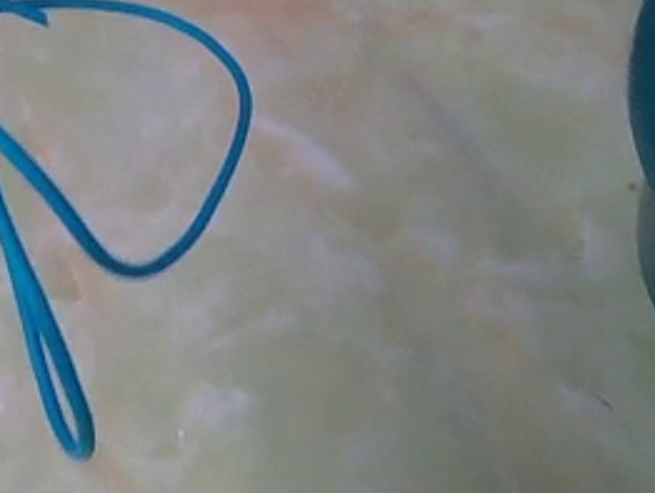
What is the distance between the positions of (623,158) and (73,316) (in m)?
0.124

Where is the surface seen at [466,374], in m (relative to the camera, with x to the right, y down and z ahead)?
(0.027, 0.026, 0.202)

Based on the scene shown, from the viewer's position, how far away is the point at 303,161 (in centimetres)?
22.6

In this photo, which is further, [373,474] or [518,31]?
[518,31]

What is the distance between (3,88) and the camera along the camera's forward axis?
244 mm

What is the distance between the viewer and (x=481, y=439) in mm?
196

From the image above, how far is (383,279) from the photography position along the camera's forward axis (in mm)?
212

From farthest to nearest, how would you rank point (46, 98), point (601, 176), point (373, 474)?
point (46, 98)
point (601, 176)
point (373, 474)

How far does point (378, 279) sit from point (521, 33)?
68 millimetres

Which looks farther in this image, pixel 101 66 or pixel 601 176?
pixel 101 66

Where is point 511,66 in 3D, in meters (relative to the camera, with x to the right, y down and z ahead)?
(0.041, -0.041, 0.230)

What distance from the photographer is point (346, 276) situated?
213 mm

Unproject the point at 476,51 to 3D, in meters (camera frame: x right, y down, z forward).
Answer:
(0.033, -0.045, 0.233)

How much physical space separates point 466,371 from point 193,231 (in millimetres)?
67

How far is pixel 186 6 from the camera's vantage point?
0.248 m

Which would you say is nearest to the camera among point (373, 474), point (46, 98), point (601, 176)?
point (373, 474)

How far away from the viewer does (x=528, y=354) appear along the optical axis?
202 mm

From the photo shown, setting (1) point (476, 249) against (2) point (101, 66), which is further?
(2) point (101, 66)

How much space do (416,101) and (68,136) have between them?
0.084 m

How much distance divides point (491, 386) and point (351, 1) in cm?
10.1

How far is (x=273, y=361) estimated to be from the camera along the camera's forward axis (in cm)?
20.7

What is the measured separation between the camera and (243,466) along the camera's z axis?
0.649 feet

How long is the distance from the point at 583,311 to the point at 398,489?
0.170 ft
